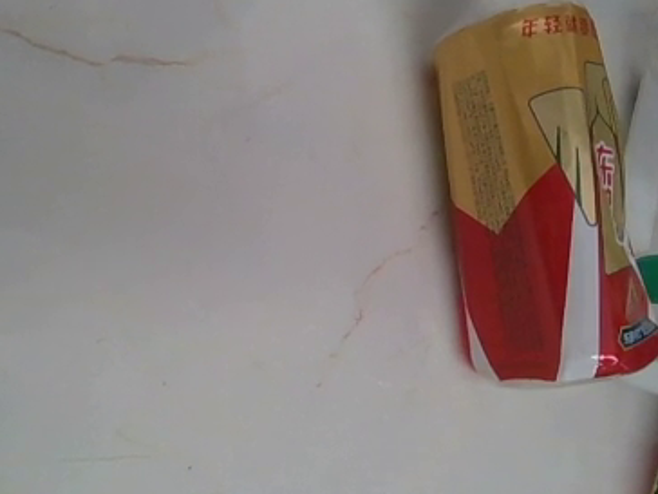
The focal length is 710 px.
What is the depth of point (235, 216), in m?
0.234
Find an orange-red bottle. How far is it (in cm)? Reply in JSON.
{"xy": [532, 201], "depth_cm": 25.5}
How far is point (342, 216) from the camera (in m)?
0.262
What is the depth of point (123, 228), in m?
0.209
